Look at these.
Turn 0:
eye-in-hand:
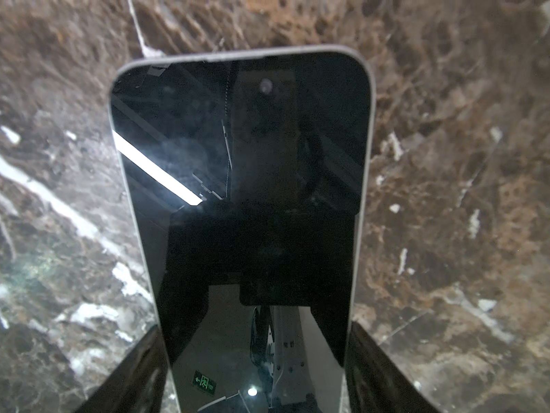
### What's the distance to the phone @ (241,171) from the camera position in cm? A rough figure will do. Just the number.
7

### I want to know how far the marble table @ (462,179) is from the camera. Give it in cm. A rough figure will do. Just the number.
8

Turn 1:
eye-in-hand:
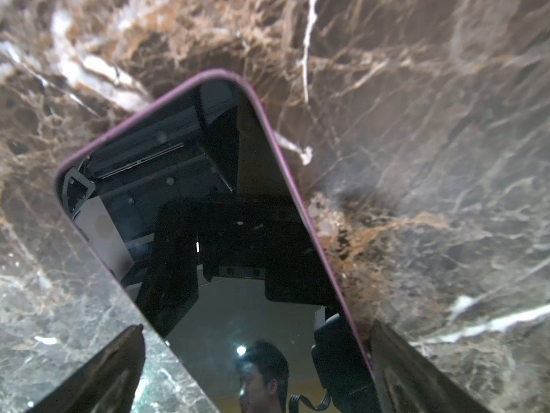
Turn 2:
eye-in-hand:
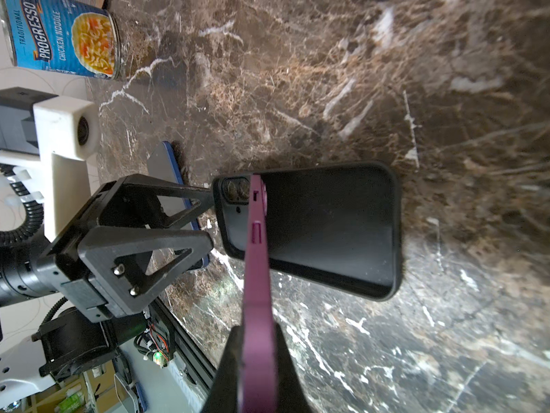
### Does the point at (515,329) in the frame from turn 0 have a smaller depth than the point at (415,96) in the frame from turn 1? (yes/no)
no

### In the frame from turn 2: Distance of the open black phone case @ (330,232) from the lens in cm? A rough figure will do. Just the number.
15

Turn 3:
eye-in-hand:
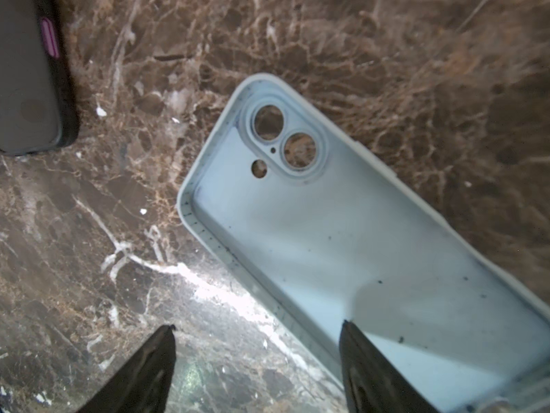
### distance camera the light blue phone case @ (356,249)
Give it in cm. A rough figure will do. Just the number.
10

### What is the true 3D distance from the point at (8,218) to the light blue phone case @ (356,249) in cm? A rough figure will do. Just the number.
24

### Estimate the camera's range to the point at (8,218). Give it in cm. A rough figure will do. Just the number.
16

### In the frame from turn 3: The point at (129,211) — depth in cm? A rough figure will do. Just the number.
13

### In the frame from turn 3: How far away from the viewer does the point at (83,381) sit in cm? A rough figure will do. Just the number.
17

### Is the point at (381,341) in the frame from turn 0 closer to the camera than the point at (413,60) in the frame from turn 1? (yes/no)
no

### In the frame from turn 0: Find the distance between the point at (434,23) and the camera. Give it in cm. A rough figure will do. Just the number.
7

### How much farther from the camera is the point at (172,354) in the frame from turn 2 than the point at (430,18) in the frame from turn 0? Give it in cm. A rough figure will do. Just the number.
31

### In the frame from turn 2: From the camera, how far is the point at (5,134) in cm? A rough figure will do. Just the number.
12

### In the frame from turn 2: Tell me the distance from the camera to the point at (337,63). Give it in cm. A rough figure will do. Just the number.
13

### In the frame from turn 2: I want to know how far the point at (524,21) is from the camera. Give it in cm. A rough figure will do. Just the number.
9

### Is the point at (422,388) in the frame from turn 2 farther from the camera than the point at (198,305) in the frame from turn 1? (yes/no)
yes

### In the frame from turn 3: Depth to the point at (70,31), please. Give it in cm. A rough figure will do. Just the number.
12

